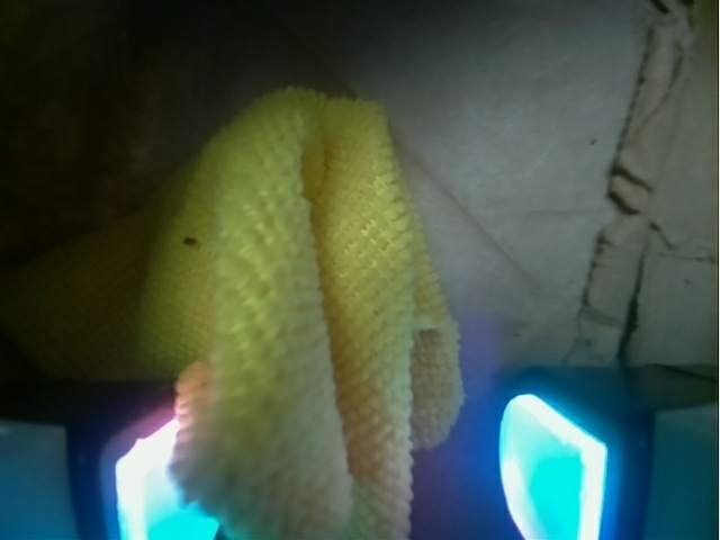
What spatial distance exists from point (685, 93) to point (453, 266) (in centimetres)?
5.5

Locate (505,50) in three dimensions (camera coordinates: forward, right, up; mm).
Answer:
(69, 32, 44)

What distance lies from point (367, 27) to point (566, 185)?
5.2cm

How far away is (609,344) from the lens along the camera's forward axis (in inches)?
2.82

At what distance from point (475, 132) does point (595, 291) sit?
0.04 metres

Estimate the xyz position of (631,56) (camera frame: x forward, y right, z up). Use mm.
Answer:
(63, 54, 41)

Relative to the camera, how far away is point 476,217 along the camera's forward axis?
0.07 meters

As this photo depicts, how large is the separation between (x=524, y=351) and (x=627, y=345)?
2.0 centimetres

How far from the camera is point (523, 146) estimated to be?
0.234 feet

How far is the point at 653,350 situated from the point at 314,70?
0.09 meters

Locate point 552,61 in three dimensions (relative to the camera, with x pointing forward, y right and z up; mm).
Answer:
(67, 40, 41)

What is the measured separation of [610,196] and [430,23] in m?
0.05

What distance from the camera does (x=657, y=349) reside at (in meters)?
0.07

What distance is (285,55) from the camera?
0.262ft

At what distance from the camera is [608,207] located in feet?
0.22

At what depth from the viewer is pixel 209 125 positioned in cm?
8.3

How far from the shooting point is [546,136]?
0.07 m

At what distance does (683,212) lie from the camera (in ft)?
0.21
